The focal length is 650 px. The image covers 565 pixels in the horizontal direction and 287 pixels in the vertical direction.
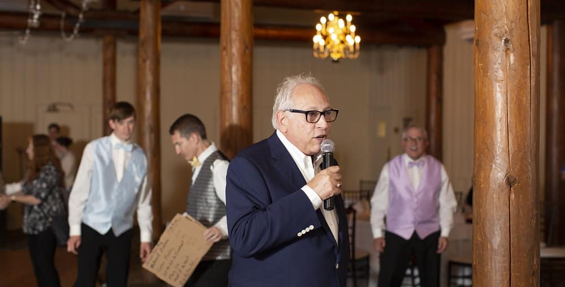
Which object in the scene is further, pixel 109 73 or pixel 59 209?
pixel 109 73

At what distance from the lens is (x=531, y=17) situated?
9.16 feet

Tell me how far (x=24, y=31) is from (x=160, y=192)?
15.6 ft

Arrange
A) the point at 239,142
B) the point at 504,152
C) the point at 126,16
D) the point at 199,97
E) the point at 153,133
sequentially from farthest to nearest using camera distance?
the point at 199,97
the point at 126,16
the point at 153,133
the point at 239,142
the point at 504,152

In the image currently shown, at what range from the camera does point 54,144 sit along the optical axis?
10.4 m

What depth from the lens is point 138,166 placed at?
4.49m

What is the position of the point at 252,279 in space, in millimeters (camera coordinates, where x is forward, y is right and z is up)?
(2490, -115, -526)

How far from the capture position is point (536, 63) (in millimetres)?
2807

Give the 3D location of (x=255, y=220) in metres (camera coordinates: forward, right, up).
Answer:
(2.33, -0.10, -0.28)

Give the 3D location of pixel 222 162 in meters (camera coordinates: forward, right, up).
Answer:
(3.89, -0.36, -0.11)

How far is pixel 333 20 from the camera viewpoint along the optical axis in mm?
8148

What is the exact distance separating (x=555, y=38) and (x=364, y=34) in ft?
10.3

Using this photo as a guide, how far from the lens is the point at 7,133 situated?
1161 cm

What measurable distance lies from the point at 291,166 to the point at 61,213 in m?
3.22

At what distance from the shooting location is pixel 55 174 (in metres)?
5.34

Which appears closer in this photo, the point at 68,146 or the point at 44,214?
the point at 44,214

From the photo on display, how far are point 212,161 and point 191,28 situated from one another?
7.28 m

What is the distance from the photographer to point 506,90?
9.03 feet

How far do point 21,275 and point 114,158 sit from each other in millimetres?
3735

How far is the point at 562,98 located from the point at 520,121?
23.0 ft

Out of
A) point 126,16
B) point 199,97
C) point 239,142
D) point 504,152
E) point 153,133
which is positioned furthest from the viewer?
point 199,97

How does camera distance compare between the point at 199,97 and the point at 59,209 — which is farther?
the point at 199,97

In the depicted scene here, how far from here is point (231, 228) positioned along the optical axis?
2.44 meters
